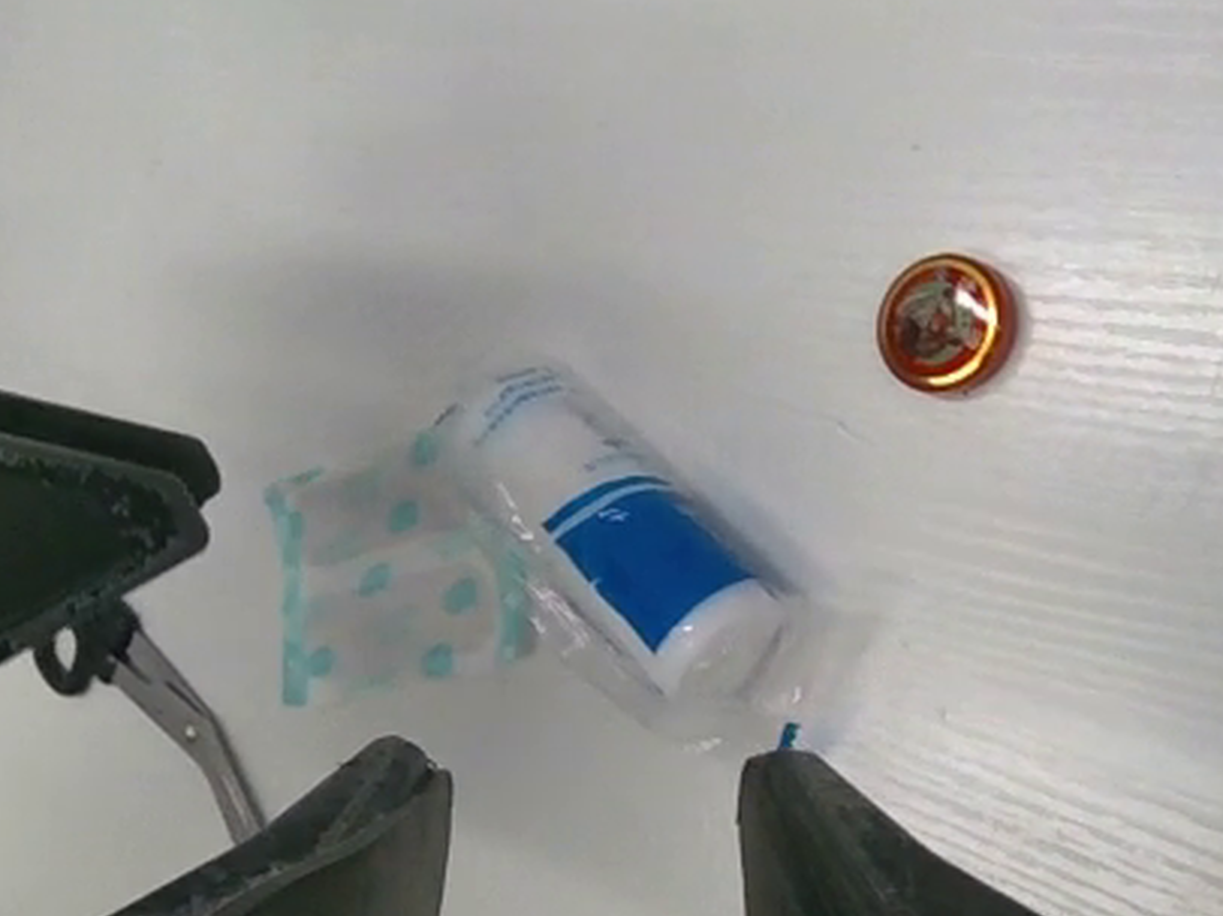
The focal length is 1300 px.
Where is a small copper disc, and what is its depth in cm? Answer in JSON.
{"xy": [953, 311], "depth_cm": 24.1}
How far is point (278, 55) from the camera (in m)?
0.36
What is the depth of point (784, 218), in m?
0.27
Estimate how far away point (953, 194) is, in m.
0.25
